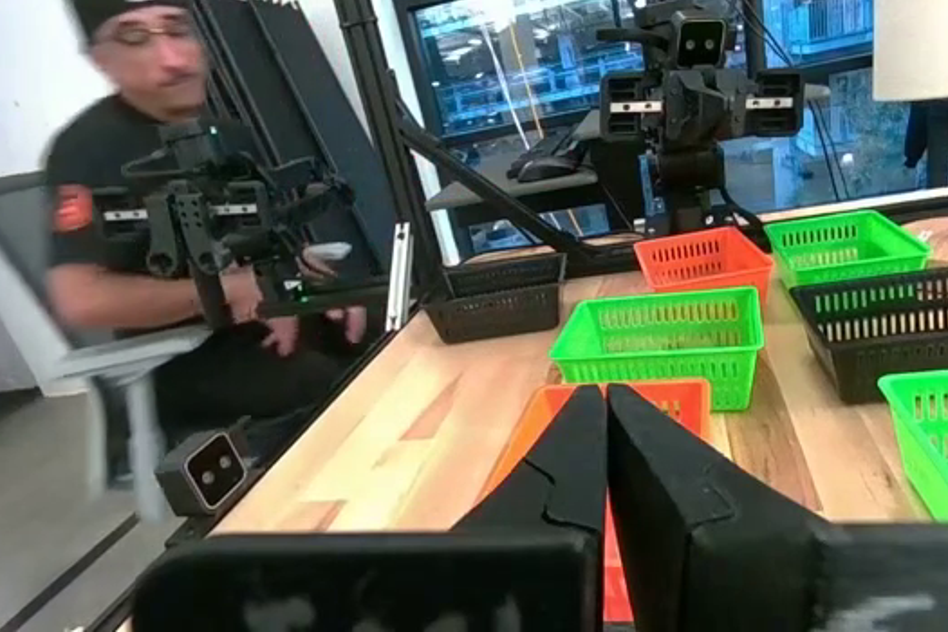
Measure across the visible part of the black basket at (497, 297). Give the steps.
Real size: about 13.9 cm
Edge pixels: (427, 309), (559, 289)
Size in pixels = sqrt((559 - 427)^2 + (309 - 289)^2) = 134 px
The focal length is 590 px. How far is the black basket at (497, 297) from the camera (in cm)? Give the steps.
Distance from the camera = focal length * real size / size in pixels = 590 * 13.9 / 134 = 61.2 cm
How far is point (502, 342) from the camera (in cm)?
61.0
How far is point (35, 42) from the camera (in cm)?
212.3
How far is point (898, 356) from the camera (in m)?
0.38
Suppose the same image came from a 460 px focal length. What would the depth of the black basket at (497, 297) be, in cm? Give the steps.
Distance from the camera = focal length * real size / size in pixels = 460 * 13.9 / 134 = 47.7 cm
